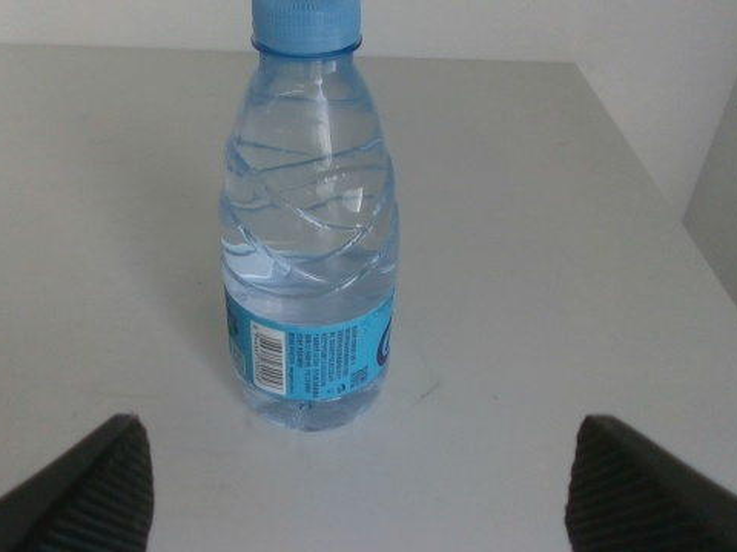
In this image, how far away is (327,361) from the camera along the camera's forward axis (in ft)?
0.837

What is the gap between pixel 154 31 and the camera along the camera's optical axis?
0.589 m

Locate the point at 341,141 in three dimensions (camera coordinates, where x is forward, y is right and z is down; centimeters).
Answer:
(21.3, -0.8, -4.1)

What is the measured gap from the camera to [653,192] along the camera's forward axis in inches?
18.06

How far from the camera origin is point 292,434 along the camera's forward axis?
0.285 metres

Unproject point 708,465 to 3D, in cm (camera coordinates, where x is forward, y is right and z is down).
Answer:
(29.1, 13.7, 7.7)

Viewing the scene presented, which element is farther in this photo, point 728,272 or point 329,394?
point 728,272

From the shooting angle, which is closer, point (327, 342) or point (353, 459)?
point (327, 342)

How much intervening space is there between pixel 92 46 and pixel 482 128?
339 millimetres

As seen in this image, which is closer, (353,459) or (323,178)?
(323,178)

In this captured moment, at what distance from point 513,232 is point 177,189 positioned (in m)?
0.204

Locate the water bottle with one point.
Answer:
(304,230)

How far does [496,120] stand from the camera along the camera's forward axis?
0.525 m

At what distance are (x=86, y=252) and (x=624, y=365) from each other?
27.7 cm

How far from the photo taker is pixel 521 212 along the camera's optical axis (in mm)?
429

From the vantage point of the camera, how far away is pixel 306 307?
240 millimetres

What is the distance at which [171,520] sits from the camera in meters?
0.250

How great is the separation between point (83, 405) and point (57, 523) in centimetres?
22.4
